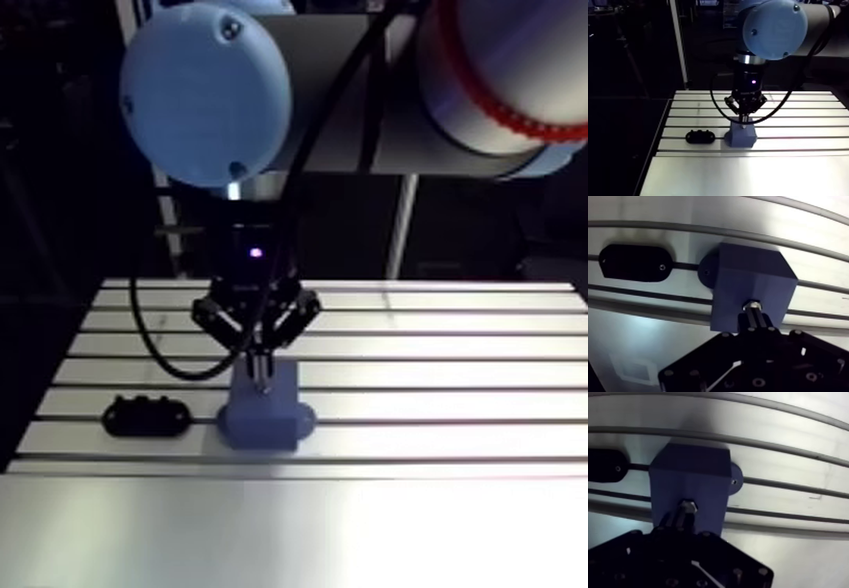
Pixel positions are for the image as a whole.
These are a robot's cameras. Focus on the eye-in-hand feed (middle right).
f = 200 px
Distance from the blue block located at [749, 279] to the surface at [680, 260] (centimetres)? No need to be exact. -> 10 centimetres.
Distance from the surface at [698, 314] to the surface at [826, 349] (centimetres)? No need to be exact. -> 21 centimetres.
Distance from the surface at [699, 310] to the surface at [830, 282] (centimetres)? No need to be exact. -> 19 centimetres.
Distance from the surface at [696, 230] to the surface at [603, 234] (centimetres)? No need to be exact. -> 12 centimetres.
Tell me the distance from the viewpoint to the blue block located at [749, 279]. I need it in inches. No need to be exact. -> 7 inches.
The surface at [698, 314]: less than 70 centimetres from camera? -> Yes.
